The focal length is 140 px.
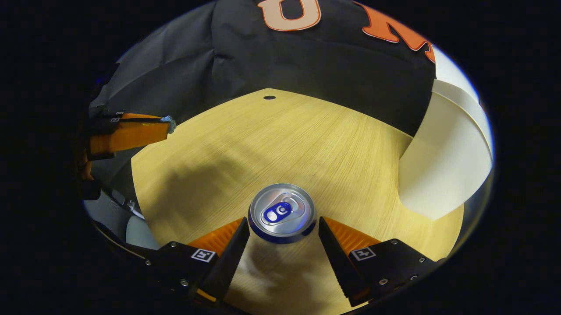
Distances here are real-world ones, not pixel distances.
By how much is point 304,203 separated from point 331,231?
1.97 inches

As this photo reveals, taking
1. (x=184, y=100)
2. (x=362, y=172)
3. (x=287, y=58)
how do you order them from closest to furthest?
(x=362, y=172), (x=287, y=58), (x=184, y=100)

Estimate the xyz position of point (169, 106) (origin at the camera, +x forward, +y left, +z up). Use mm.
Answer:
(548, 646, 360)

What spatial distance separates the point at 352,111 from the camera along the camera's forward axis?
433 millimetres

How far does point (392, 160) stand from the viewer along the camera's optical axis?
27.0 centimetres

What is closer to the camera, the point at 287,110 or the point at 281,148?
the point at 281,148

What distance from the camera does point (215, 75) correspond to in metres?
0.51

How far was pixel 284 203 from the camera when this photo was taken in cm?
10.0

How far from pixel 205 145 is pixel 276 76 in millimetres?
427

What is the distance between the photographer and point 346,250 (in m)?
0.07

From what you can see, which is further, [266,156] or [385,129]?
[385,129]

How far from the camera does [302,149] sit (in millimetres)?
298

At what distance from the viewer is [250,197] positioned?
21.9 cm

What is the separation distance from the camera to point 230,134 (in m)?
0.34

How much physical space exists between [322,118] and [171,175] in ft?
1.44

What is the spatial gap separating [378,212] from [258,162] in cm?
25.3

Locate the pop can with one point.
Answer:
(282, 212)

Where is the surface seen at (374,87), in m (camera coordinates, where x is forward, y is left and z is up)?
(0.322, -0.304, 0.274)
